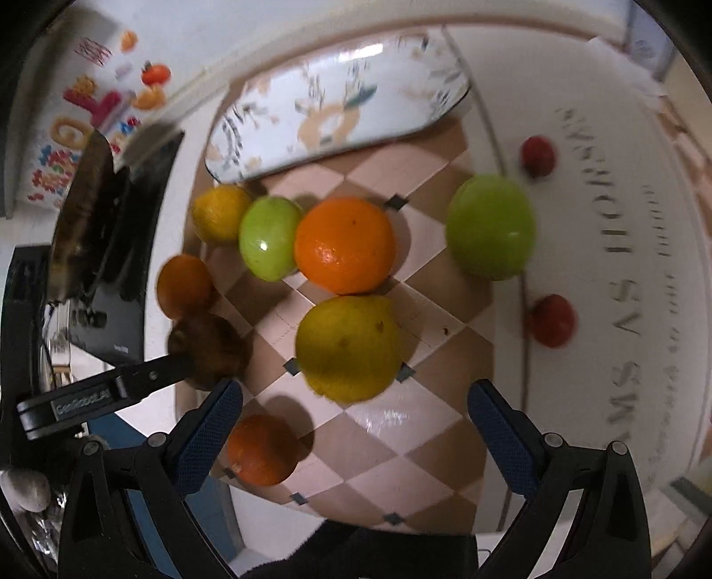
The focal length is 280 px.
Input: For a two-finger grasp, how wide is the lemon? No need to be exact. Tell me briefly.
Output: Just about 0.06 m.
